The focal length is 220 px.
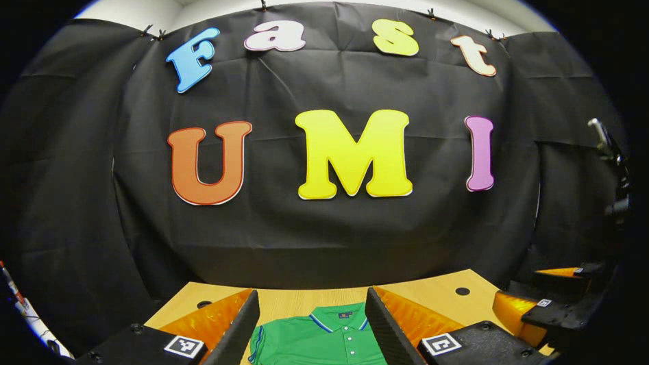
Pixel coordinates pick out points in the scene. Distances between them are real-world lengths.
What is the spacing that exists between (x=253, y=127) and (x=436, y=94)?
63.6 centimetres

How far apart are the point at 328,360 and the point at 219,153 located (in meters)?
0.69

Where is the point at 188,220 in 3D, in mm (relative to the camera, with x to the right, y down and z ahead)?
(-436, 127, 599)

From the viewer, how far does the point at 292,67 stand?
63.8 centimetres

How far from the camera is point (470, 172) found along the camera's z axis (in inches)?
24.25

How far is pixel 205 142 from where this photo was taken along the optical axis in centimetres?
62.1

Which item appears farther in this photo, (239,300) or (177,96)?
(177,96)

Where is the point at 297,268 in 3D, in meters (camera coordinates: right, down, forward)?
(-0.082, 0.301, 0.624)

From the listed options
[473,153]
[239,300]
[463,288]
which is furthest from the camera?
[473,153]

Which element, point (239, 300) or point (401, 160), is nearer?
point (239, 300)

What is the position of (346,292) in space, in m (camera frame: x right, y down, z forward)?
(0.072, 0.384, 0.596)

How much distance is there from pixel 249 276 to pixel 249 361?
36.0 cm

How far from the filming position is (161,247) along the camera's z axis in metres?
0.59

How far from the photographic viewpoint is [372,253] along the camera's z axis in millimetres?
632

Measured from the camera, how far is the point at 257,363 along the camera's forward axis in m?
0.28

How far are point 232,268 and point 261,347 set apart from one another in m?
0.34

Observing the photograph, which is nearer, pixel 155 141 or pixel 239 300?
pixel 239 300

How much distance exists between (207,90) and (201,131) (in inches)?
7.01

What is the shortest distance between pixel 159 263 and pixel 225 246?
1.077 ft

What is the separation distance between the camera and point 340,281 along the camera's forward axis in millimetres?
631

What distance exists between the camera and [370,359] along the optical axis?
297mm

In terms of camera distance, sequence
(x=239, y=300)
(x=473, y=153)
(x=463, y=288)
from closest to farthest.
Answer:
(x=239, y=300) → (x=463, y=288) → (x=473, y=153)

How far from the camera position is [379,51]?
649 mm
